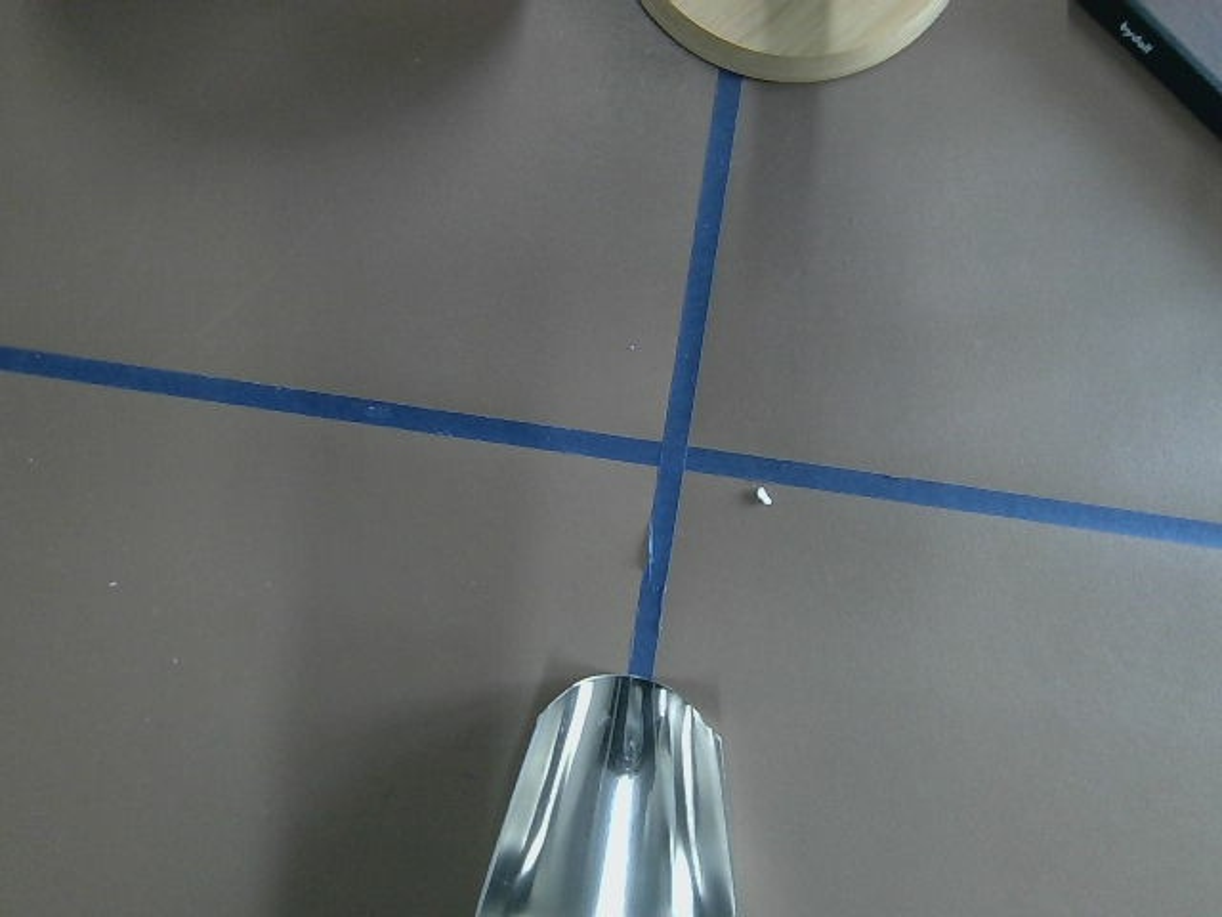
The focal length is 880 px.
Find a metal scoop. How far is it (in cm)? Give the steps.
Location: (613, 831)
Opposite edges: (512, 796), (724, 796)
Apparent span = 724 - 512 = 212 px
Physical span ≈ 8.1 cm
Depth = focal length · physical span / apparent span = 880 · 8.1 / 212 = 33.6 cm
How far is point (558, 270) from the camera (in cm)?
35.7
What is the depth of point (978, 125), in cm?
35.9
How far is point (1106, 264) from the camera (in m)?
0.358
